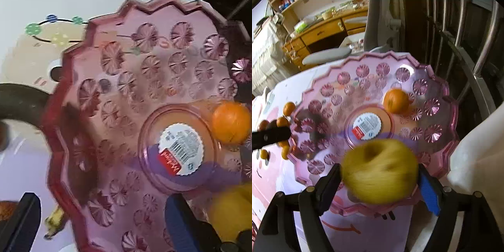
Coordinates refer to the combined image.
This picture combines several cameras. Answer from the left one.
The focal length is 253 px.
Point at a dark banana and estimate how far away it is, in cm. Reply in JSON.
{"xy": [9, 103], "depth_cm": 20.4}
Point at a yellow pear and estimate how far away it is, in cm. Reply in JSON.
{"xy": [248, 214], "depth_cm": 15.7}
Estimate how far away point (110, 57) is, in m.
0.21
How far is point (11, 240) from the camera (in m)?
0.08
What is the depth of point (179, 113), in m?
0.26
